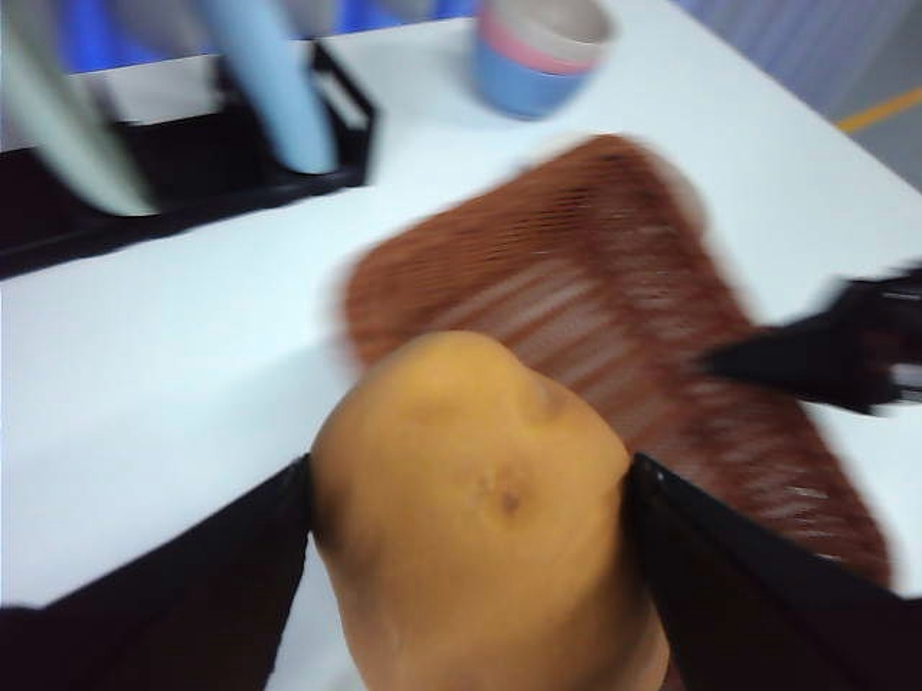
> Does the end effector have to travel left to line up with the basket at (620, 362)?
Nope.
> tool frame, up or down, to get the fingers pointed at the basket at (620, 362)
down
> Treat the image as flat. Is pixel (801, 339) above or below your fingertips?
Above.
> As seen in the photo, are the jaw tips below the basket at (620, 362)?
Yep.
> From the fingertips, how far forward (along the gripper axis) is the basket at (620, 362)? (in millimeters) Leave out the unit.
280
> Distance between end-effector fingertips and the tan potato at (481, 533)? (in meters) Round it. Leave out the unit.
0.03
